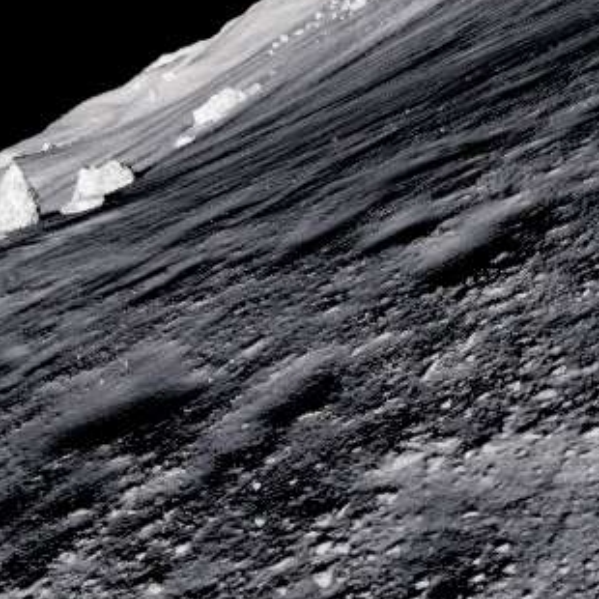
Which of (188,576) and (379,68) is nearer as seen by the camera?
(188,576)

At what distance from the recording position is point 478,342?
2.89 m

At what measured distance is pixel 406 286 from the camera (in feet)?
12.6

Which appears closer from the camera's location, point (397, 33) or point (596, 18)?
point (596, 18)

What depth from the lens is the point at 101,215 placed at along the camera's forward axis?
61.3 feet

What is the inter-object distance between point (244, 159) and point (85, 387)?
13.9 meters

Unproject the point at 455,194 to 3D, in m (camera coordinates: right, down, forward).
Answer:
(1.23, -0.82, 5.07)

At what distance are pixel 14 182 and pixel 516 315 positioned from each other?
909 inches

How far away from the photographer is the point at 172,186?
785 inches

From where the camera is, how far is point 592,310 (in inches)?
107

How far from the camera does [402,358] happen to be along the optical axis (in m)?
3.08

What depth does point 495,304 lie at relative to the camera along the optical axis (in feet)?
10.3

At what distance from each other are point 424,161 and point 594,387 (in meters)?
4.72

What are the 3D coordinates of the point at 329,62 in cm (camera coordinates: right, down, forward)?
(263, -2196, 5988)

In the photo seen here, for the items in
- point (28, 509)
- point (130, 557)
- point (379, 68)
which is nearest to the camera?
point (130, 557)

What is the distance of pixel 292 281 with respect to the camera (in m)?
4.96

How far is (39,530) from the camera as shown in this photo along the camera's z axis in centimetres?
314

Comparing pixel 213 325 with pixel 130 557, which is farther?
pixel 213 325

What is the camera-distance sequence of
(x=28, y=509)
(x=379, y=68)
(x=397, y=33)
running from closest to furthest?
1. (x=28, y=509)
2. (x=379, y=68)
3. (x=397, y=33)

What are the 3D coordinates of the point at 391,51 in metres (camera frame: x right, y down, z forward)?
(5.56, -15.23, 39.82)

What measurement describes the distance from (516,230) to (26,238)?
62.4 feet

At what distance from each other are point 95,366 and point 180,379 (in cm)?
155

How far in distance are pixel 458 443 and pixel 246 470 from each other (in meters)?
1.00
